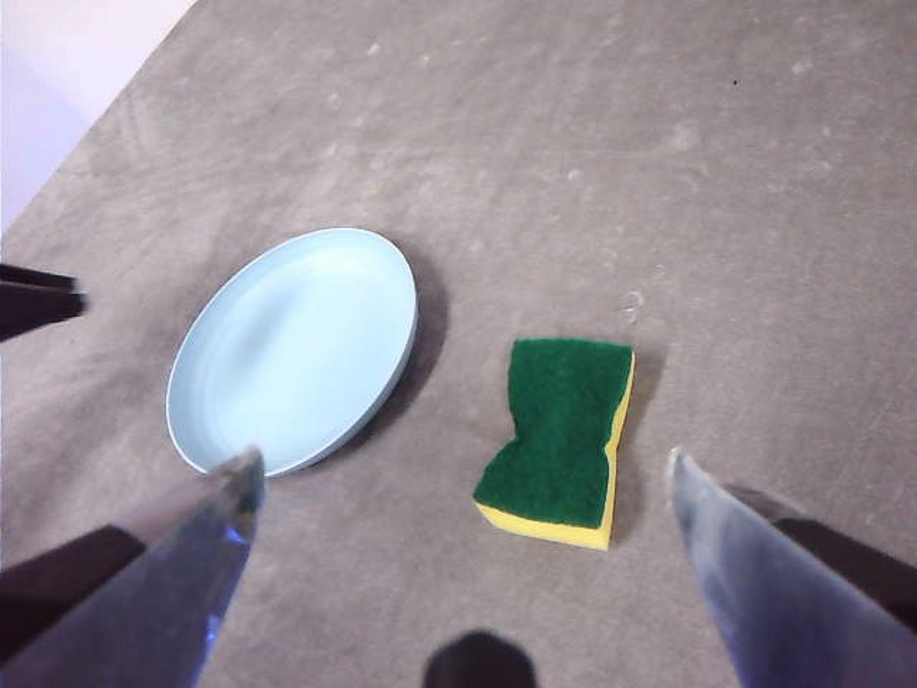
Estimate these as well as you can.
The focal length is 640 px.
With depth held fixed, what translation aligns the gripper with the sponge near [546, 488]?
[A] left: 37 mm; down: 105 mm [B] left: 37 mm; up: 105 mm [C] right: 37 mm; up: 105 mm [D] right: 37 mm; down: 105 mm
D
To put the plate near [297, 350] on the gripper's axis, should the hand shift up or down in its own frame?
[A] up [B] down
B
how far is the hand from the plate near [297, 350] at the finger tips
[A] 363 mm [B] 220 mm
A
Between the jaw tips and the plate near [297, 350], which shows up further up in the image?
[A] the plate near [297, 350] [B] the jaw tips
A
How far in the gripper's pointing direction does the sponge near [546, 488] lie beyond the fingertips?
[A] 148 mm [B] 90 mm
A
